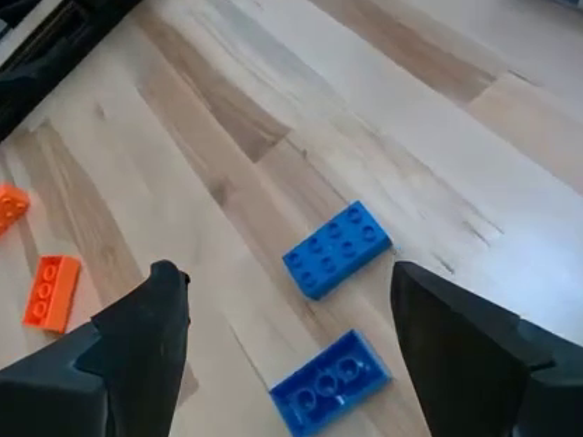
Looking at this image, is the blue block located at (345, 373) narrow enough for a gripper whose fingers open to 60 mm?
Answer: yes
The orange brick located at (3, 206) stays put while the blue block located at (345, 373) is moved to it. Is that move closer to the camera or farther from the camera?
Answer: farther
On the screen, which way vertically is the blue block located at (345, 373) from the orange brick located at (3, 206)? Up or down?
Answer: down
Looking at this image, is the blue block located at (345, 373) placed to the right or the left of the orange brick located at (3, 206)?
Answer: right
